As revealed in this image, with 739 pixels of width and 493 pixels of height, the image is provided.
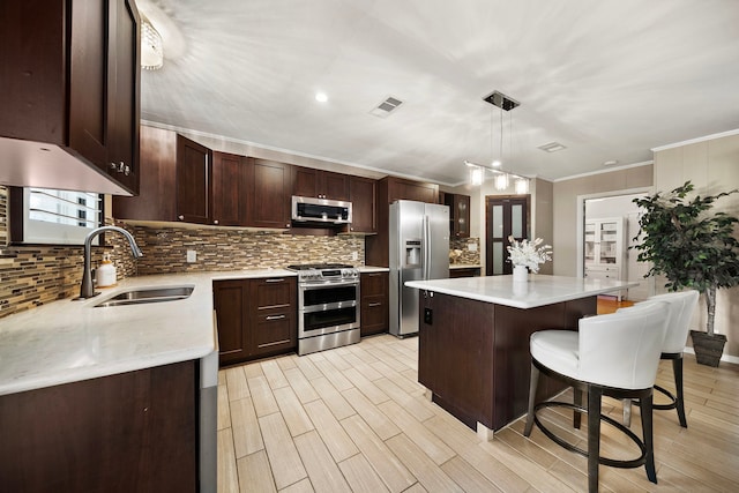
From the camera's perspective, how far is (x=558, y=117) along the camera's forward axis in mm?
2678

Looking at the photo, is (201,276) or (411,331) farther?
(411,331)

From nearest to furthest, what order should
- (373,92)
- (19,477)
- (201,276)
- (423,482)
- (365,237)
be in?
1. (19,477)
2. (423,482)
3. (373,92)
4. (201,276)
5. (365,237)

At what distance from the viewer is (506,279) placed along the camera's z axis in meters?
2.46

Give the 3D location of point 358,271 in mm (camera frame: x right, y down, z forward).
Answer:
(-142, 329, 3441)

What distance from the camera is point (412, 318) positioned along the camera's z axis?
147 inches

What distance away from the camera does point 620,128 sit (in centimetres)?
290

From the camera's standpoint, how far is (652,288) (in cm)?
366

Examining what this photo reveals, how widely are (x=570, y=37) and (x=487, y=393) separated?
2288 mm

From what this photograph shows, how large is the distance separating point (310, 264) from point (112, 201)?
2022mm

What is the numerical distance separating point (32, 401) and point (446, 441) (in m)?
1.87

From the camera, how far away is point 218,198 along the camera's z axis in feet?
9.50

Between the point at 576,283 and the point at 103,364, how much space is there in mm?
2789

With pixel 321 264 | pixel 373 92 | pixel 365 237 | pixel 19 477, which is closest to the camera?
pixel 19 477

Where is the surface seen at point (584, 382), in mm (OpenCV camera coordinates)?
(1079, 683, 1333)

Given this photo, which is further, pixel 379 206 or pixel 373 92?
pixel 379 206

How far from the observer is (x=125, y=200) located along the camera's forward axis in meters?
2.28

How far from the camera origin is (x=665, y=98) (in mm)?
2334

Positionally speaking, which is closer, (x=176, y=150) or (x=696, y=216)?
(x=176, y=150)

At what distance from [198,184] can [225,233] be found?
0.76m

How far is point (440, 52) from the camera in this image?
1.81 m

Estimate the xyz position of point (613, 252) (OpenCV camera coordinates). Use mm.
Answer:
(5784, 137, 6301)

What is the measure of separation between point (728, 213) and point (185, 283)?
5590 millimetres
